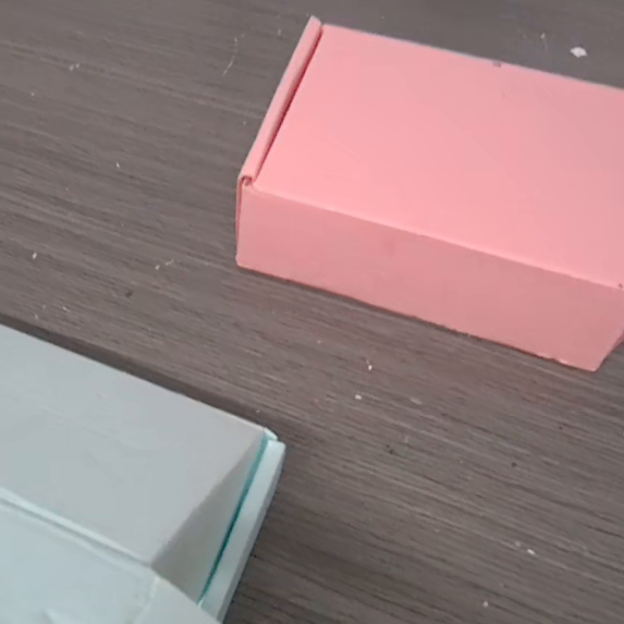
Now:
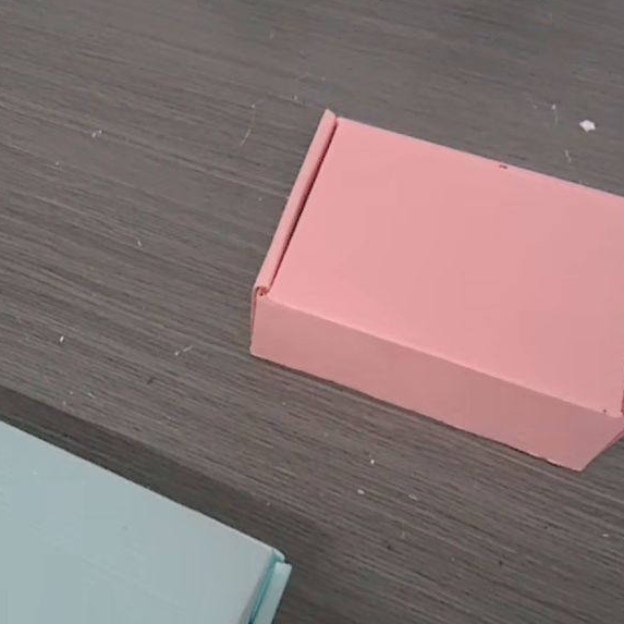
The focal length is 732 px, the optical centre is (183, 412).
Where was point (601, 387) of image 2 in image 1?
[616, 262]
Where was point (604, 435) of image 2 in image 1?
[619, 325]
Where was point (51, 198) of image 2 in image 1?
[26, 126]
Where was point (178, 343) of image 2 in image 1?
[159, 258]
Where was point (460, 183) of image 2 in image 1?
[454, 79]
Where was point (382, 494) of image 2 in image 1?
[382, 399]
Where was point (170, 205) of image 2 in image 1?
[151, 130]
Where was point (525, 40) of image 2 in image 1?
out of view
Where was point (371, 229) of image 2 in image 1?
[363, 122]
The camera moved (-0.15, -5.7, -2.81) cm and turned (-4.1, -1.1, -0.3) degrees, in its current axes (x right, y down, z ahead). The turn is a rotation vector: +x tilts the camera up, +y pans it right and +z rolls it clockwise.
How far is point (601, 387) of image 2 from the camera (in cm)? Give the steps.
Match in image 1: (616, 262)
Lens distortion: small, but non-square pixels can throw off triangulation
Depth ≈ 27.5 cm
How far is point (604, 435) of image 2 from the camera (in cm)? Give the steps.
Match in image 1: (619, 325)
Lens distortion: small
With the camera's turn undone = (619, 325) rotated by (4.1, 1.1, 0.3) degrees = (644, 272)
Parallax in y = 272 - 435 = -163 px
Pixels from centre = 272 - 412 = -140 px
Depth = (focal length * move down - pixels from centre * move ahead) / parallax = (732 * (-5.7) - (-140) * (-2.81)) / (-163) = (-4172.4 - 393.4) / (-163) = -4565.8 / (-163) = 28.0 cm
